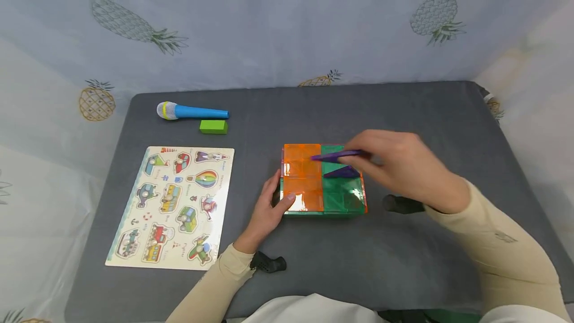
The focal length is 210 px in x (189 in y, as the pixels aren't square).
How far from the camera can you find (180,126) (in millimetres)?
548

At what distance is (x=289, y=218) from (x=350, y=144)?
248mm

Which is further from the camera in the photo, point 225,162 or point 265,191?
point 225,162

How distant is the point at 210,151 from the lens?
51.8cm

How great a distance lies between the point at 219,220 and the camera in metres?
0.454

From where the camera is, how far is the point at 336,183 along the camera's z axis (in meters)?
0.408

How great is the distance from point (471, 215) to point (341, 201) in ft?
0.624

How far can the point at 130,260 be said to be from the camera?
1.379 ft

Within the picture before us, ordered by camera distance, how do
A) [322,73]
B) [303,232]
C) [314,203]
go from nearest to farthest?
[314,203], [303,232], [322,73]

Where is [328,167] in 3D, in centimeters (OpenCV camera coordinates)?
(8.3, 1.5, 41.5)

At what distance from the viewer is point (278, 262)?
389mm

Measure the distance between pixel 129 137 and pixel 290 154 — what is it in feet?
1.425

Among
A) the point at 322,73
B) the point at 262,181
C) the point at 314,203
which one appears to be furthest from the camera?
the point at 322,73

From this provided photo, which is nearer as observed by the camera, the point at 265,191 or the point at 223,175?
the point at 265,191

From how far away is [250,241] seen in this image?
0.365 metres

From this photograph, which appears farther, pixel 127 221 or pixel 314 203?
pixel 127 221

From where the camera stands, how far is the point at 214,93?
60.0cm

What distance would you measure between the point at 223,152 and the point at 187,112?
6.14 inches

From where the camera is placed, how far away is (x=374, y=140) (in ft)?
0.783

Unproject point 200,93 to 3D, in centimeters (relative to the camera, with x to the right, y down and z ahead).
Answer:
(-25.1, -21.7, 59.7)

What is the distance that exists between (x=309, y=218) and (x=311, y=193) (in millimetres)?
81

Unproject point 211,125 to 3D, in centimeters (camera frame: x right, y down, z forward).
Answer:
(-19.2, -10.1, 52.0)

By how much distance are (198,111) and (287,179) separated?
0.325 m
